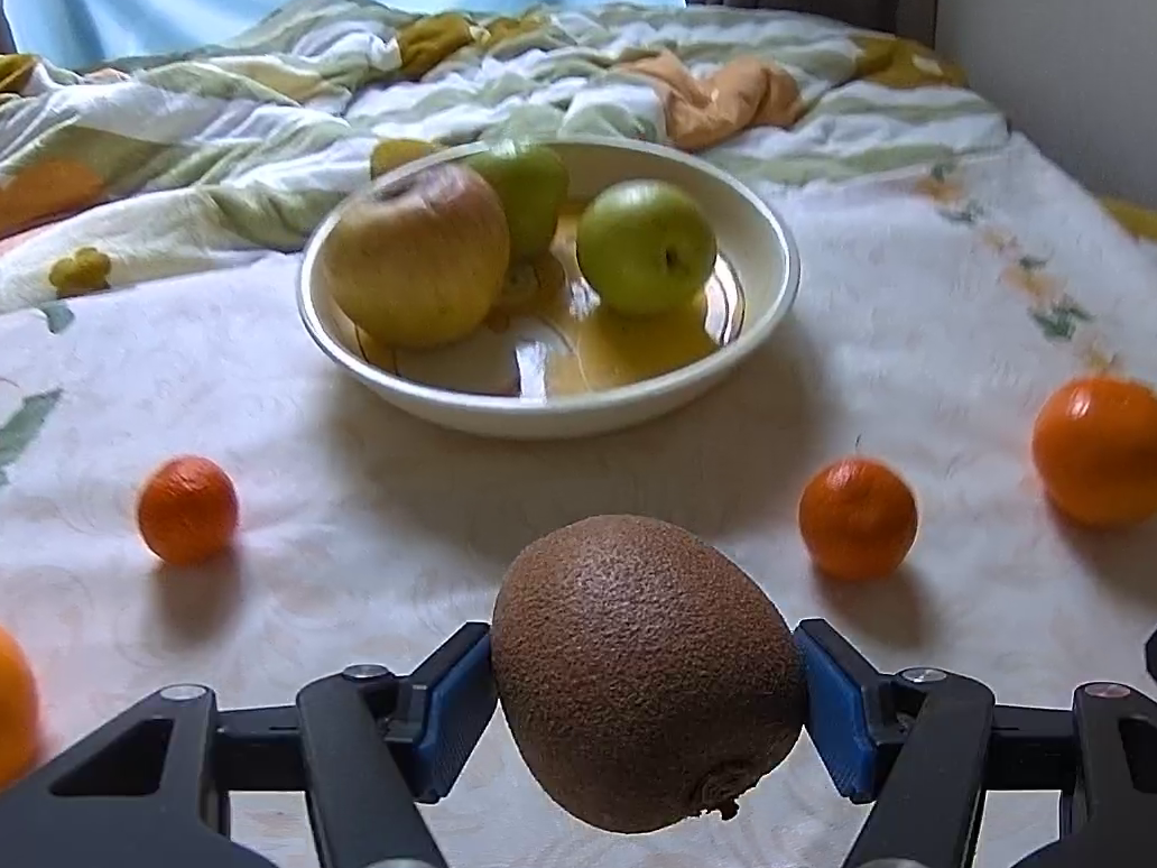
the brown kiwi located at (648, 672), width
Roughly 46 mm.
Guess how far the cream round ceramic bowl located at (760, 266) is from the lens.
Depth: 336 mm.
